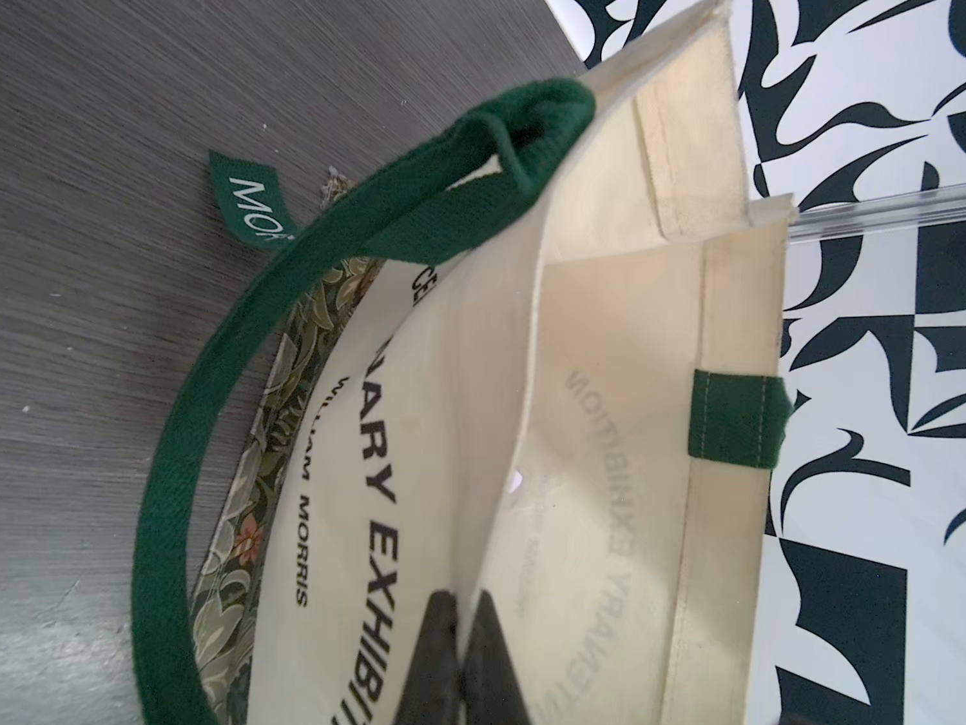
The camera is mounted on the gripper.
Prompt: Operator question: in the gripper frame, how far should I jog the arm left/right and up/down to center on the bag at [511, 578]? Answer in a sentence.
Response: It's 3.7 centimeters right and 10.9 centimeters down in the gripper's frame.

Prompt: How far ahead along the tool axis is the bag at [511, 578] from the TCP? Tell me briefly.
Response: Around 10.1 centimeters forward.

